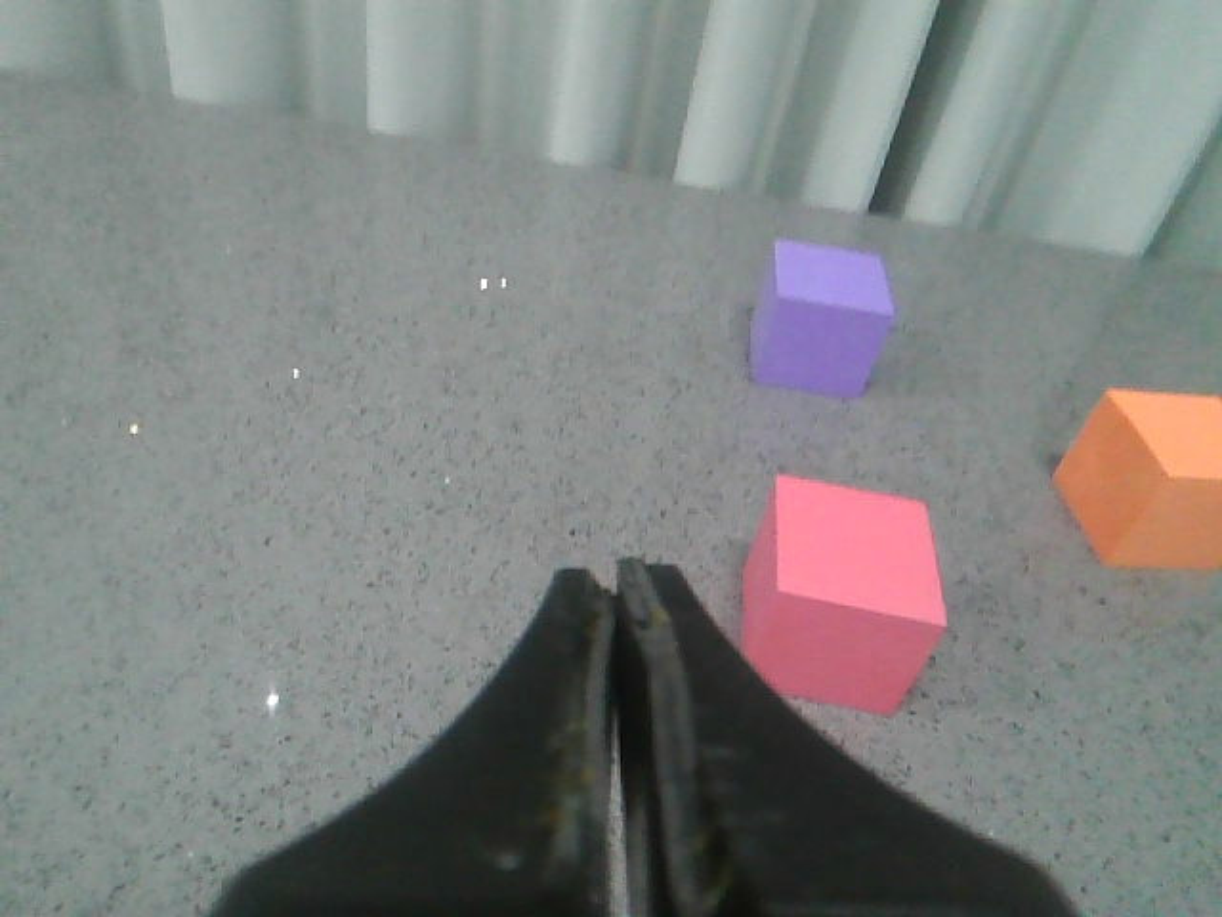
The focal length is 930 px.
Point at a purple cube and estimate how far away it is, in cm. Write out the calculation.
Location: (825, 316)
Edge pixels: (811, 390), (836, 249)
Apparent span = sqrt((836 - 811)^2 + (390 - 249)^2) = 143 px
Physical span ≈ 7.8 cm
Depth = focal length * physical span / apparent span = 930 * 7.8 / 143 = 50.7 cm
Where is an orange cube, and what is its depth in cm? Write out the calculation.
Location: (1138, 476)
Edge pixels: (1137, 392), (1137, 566)
Apparent span = 566 - 392 = 174 px
Physical span ≈ 8.1 cm
Depth = focal length * physical span / apparent span = 930 * 8.1 / 174 = 43.3 cm
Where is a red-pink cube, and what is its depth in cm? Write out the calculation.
Location: (842, 583)
Edge pixels: (825, 703), (865, 492)
Apparent span = sqrt((865 - 825)^2 + (703 - 492)^2) = 215 px
Physical span ≈ 8.1 cm
Depth = focal length * physical span / apparent span = 930 * 8.1 / 215 = 35.0 cm
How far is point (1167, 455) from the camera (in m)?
0.411
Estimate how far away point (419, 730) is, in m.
0.331
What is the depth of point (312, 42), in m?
0.671
